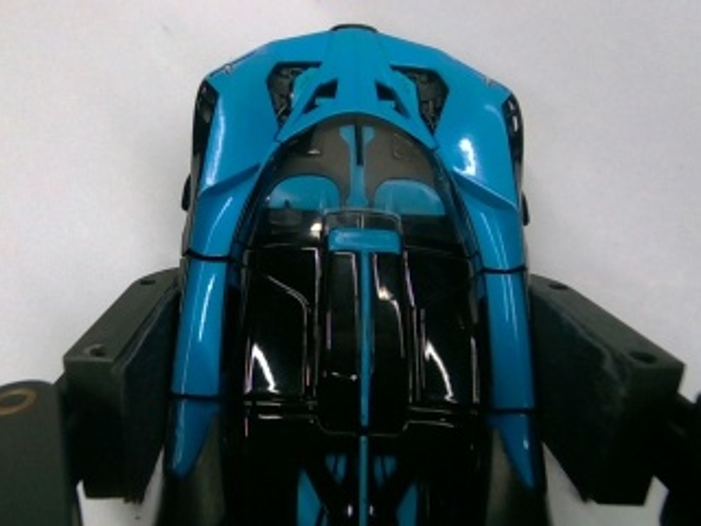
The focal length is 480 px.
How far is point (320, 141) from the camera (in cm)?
8.4
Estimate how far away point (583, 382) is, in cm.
7.0
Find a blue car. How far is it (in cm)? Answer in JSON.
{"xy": [351, 410], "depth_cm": 7.3}
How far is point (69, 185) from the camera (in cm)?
11.8
